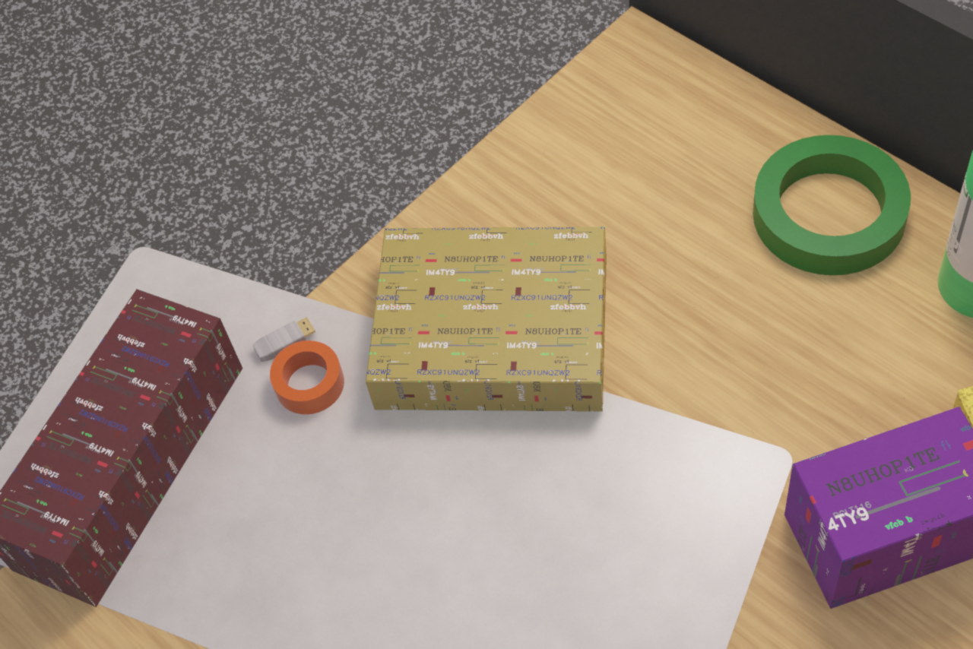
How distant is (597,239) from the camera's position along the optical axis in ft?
3.473

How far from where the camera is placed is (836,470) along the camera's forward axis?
0.905 m

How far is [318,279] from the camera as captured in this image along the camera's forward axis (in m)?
1.977

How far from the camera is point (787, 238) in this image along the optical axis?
106.3 cm

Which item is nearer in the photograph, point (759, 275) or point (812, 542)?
point (812, 542)

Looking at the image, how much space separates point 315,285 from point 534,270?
37.78 inches

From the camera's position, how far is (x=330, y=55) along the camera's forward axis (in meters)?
2.199

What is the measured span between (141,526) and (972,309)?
59.3cm

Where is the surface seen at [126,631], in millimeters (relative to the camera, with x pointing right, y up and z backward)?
(-237, -202, -973)

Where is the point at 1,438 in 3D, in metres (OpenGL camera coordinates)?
(-0.620, -0.146, -1.889)

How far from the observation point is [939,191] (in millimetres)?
1102

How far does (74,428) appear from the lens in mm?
982

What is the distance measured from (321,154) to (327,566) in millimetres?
1189

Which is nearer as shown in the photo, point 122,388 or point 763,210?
point 122,388

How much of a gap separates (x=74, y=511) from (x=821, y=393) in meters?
0.505

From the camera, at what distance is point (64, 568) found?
36.66 inches

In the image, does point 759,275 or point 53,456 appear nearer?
point 53,456
